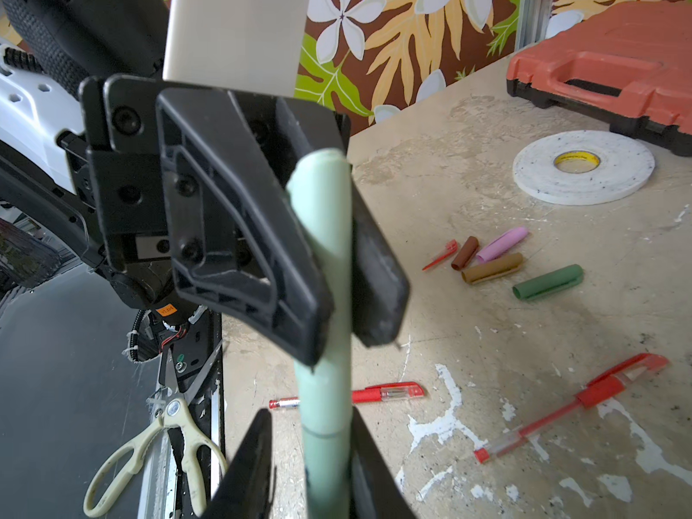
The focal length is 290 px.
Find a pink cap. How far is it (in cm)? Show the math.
Position in the image: (492, 251)
Edge pixels: (478, 261), (526, 227)
Apparent span = √((526 − 478)² + (261 − 227)²) = 59 px
Real span ≈ 6.2 cm
Distance = focal length × real span ÷ apparent span = 290 × 6.2 ÷ 59 = 30.5 cm
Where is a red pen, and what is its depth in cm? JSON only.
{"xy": [403, 390], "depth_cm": 25.8}
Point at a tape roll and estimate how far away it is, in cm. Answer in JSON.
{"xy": [613, 163], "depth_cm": 32.0}
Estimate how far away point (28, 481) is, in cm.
35.0
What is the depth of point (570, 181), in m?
0.325
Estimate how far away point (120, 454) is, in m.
0.315
